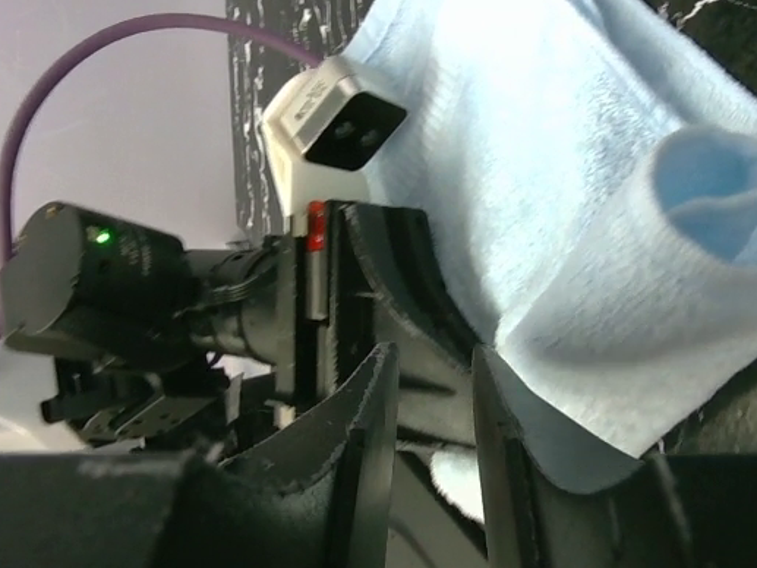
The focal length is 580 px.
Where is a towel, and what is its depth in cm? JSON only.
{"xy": [560, 234], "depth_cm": 20.5}
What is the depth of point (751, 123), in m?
0.158
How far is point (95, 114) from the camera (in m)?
0.597
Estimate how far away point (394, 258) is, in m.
0.246
